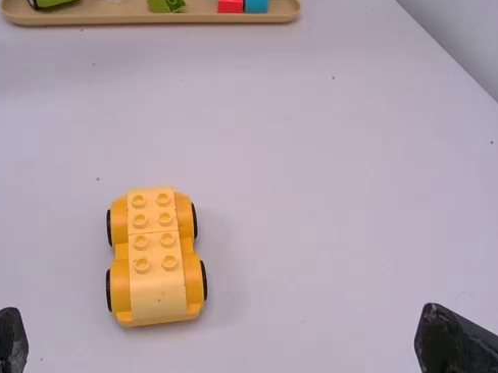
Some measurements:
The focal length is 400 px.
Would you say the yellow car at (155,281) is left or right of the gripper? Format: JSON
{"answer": "left"}
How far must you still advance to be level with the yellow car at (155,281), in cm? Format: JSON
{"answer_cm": 11.2}
